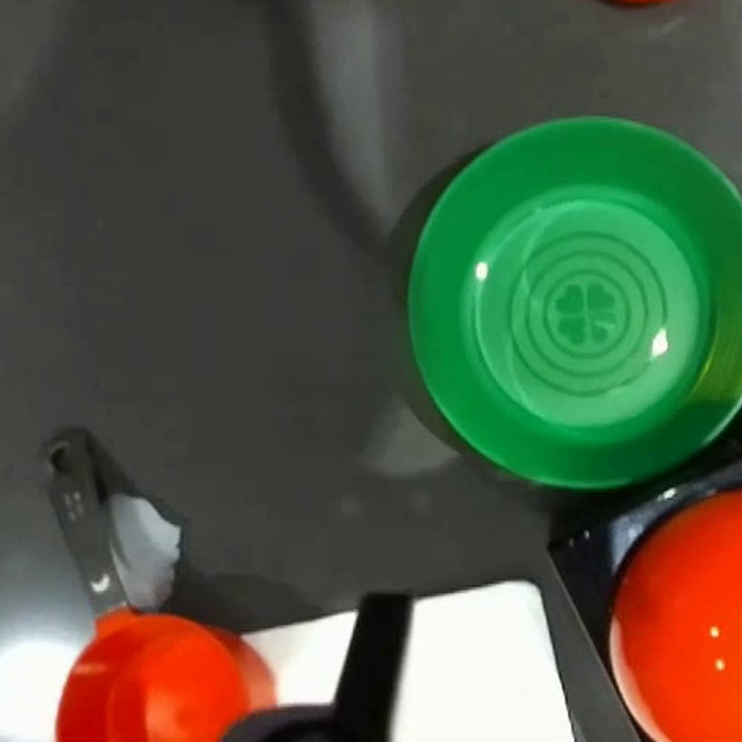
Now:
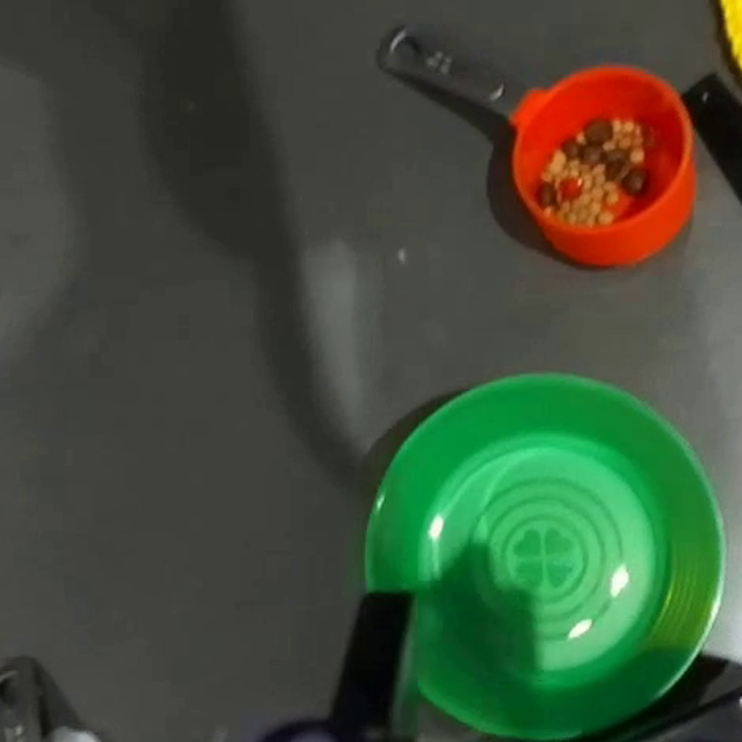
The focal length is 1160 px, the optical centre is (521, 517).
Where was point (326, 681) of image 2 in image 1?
[373, 447]
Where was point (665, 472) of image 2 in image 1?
[710, 218]
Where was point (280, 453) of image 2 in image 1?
[314, 213]
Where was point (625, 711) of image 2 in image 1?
[673, 458]
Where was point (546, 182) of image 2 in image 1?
out of view
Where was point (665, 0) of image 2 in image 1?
out of view
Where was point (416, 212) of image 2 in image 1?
out of view
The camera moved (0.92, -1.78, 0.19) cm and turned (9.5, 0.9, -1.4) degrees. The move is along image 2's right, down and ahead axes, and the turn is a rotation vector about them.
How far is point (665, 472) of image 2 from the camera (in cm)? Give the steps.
Same point in image 1: (710, 218)
Lens distortion: small
With the camera's turn undone = (710, 218) rotated by (-9.5, -0.9, 1.4) degrees = (691, 421)
Disparity in y = 421 − 472 = -51 px
Pixels from centre = 421 − 517 = -96 px
Depth = (focal length × move down − pixels from centre × move ahead) ÷ disparity = (1160 × (-1.78) − (-96) × 0.19) ÷ (-51) = (-2064.8 − (-18.24)) ÷ (-51) = -2046.56 ÷ (-51) = 40.1 cm
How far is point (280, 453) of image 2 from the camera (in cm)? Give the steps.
Same point in image 1: (314, 213)
Lens distortion: small
With the camera's turn undone = (314, 213) rotated by (-9.5, -0.9, 1.4) degrees = (306, 406)
Disparity in y = 406 − 453 = -47 px
Pixels from centre = 406 − 517 = -111 px
Depth = (focal length × move down − pixels from centre × move ahead) ÷ disparity = (1160 × (-1.78) − (-111) × 0.19) ÷ (-47) = (-2064.8 − (-21.09)) ÷ (-47) = -2043.71 ÷ (-47) = 43.5 cm
